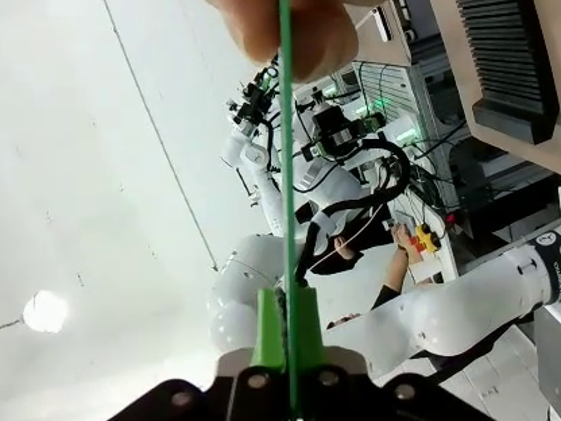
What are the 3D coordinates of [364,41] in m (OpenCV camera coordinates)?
(0.380, -0.753, 2.061)

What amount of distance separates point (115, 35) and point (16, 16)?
1144mm

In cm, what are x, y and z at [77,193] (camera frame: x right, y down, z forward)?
(-227.2, -17.2, 512.8)

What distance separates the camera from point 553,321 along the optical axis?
3.122 feet

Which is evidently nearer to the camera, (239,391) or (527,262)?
(239,391)

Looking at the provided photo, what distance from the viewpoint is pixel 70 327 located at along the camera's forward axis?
18.767ft

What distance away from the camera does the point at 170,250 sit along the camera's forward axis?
5.529 meters

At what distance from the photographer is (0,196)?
4.989 metres

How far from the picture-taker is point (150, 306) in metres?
5.752

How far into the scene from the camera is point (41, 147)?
4.878 meters

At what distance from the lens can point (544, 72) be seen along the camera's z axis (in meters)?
0.515

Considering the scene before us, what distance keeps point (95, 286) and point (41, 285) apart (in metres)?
0.704

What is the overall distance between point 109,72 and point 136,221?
66.89 inches

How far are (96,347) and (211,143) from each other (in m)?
2.804

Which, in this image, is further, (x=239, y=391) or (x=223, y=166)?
(x=223, y=166)

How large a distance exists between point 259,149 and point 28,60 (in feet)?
12.964

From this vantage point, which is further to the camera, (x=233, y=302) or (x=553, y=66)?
(x=233, y=302)

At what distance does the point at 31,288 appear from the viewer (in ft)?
17.820

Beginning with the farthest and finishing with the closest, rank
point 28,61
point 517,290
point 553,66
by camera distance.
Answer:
point 28,61, point 517,290, point 553,66

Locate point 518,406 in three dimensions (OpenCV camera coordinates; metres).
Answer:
(1.567, 1.311, 2.774)

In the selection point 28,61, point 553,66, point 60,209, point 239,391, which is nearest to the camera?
point 239,391

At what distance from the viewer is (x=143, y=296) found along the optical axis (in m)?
5.683

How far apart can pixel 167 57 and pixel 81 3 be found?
3.593ft
